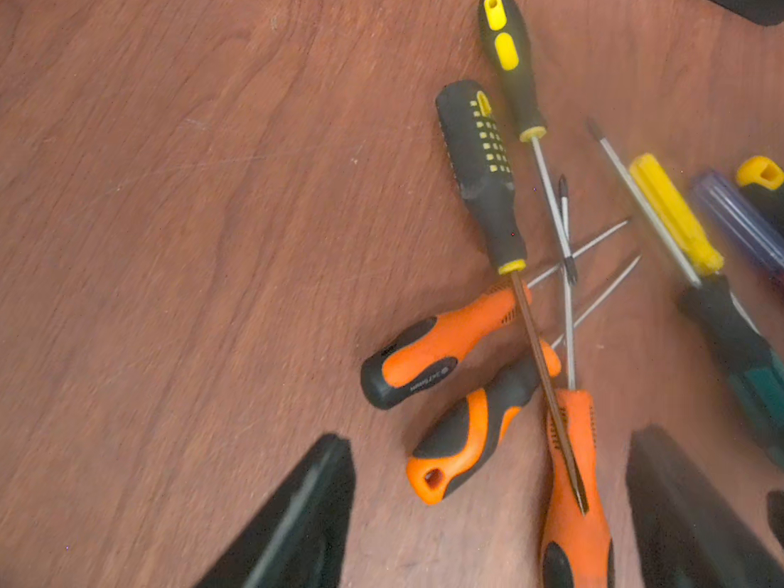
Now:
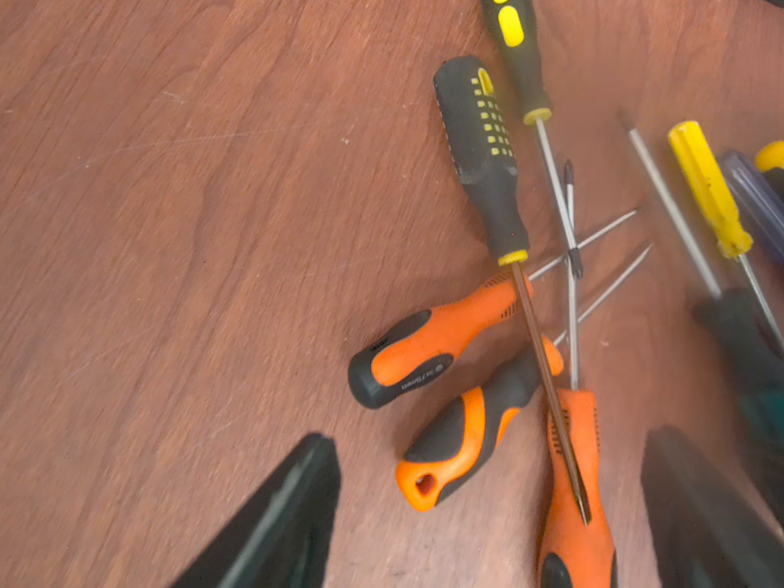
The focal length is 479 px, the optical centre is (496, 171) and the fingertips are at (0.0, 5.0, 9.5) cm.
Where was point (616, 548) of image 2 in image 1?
[613, 538]
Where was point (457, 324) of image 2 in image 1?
[460, 330]
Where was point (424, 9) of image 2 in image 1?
[426, 36]
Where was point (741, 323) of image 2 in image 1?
[730, 327]
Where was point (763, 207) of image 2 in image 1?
[741, 220]
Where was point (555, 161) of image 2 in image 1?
[550, 176]
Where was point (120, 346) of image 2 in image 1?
[150, 355]
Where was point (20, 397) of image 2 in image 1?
[60, 403]
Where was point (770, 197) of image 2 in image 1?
[748, 211]
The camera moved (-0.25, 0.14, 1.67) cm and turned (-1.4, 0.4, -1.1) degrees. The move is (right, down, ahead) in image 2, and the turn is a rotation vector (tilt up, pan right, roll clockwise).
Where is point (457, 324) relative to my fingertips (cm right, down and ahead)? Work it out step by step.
Match in image 1: (460, 330)
Lens distortion: small
Without the rotation = (460, 330) rotated by (1.4, -0.4, 1.1) degrees = (454, 316)
Shift in y = 316 - 324 = -8 px, too small to triangulate
Depth by eye ~ 19.8 cm
Right of the camera ~ -1.6 cm
Down from the camera ~ 5.9 cm
From the fingertips = (right, down, depth) - fingertips = (-1.6, 5.9, 19.8) - (0.0, 5.0, 9.5) = (-1.6, 0.9, 10.3) cm
Would closing now pinch that exact spot? no
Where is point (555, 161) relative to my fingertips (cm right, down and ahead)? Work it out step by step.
Match in image 1: (550, 176)
Lens distortion: small
Without the rotation = (550, 176) rotated by (1.4, -0.4, 1.1) degrees = (547, 165)
Shift in x = 547 - 555 = -8 px, too small to triangulate
Depth by eye ~ 24.7 cm
Right of the camera = (x - centre x) * depth / focal length = (555 - 496) * 24.7 / 479 = 3.0 cm
Down from the camera = (y - centre y) * depth / focal length = (161 - 171) * 24.7 / 479 = -0.5 cm
From the fingertips = (right, down, depth) - fingertips = (3.0, -0.5, 24.7) - (0.0, 5.0, 9.5) = (3.0, -5.5, 15.2) cm
Would closing now pinch that exact spot? no
